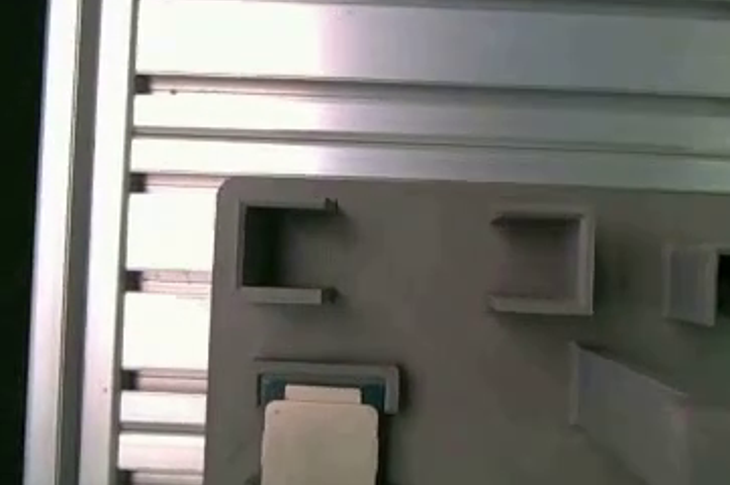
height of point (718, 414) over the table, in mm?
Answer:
145 mm
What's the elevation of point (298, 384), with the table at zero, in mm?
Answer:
17 mm
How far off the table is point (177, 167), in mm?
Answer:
0 mm
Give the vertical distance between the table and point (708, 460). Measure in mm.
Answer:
147 mm
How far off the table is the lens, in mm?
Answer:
323 mm
